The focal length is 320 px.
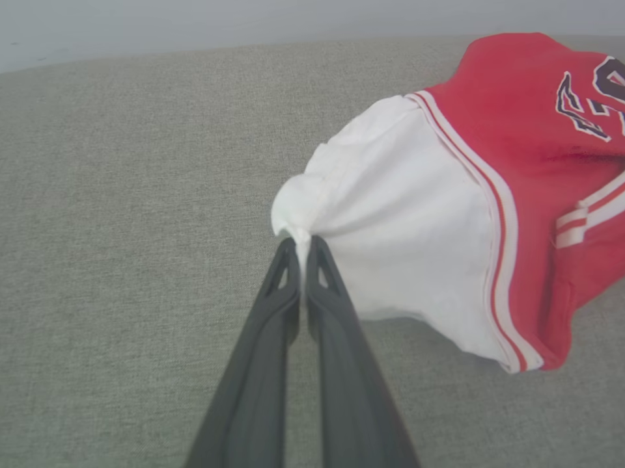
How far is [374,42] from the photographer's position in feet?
1.040

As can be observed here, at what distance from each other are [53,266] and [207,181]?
10.2cm

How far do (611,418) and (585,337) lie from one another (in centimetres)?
3.9

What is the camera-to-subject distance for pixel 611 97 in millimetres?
222

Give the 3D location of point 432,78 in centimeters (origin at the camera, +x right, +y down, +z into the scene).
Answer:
(10.6, -13.7, 27.3)

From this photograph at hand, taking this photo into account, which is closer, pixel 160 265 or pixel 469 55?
pixel 160 265

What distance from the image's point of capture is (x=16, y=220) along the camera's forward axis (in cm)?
19.9

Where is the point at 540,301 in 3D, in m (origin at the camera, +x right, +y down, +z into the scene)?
(0.115, 0.034, 0.157)

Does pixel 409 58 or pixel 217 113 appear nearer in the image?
pixel 217 113

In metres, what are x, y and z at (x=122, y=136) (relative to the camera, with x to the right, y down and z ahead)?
(-0.144, -0.074, 0.236)

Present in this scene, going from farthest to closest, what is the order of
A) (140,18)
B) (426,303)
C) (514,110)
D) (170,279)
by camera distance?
1. (140,18)
2. (514,110)
3. (170,279)
4. (426,303)

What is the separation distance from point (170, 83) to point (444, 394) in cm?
30.9

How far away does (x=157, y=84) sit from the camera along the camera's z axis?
0.904 feet

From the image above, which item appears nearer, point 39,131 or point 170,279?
point 170,279

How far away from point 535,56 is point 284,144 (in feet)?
0.711

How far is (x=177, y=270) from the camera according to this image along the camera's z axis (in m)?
0.180

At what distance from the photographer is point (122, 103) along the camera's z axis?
0.260 meters

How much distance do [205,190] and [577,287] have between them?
8.67 inches

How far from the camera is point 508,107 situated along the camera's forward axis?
0.213 metres

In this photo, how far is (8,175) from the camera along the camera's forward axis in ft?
0.718

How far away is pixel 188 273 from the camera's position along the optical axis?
179 millimetres

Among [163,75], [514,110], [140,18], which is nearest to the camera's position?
[514,110]

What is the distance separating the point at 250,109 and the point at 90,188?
0.418 feet
